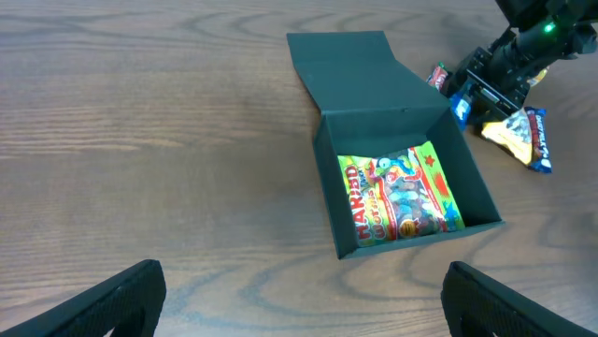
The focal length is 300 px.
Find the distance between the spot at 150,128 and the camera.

approximately 447mm

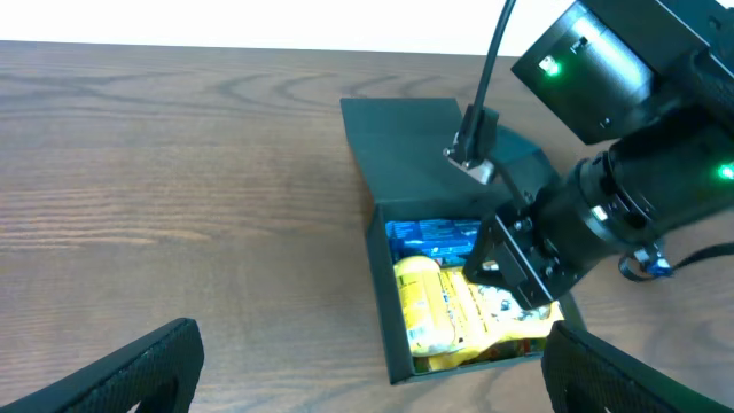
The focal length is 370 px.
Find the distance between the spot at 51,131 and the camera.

approximately 480mm

